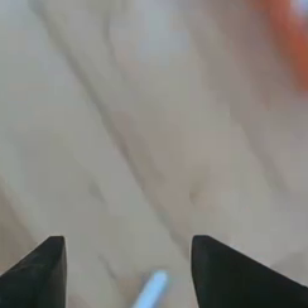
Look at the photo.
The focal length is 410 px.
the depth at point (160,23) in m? The depth of point (160,23) is 0.243 m.
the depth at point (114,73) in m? The depth of point (114,73) is 0.243 m.
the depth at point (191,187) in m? The depth of point (191,187) is 0.257 m.
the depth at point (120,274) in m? The depth of point (120,274) is 0.257 m.
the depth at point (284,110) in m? The depth of point (284,110) is 0.258 m.
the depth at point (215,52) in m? The depth of point (215,52) is 0.249 m.
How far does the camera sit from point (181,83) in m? From the lens, point (181,83) is about 0.249 m away.
